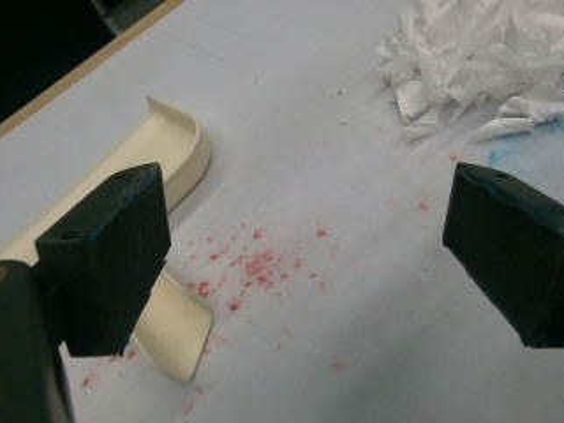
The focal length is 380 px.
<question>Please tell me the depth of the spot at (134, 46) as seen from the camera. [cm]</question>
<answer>about 37.8 cm</answer>
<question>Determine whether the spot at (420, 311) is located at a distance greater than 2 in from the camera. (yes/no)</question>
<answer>yes</answer>
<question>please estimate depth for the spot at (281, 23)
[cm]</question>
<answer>about 29.8 cm</answer>
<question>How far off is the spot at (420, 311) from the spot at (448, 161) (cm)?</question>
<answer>about 7.2 cm</answer>
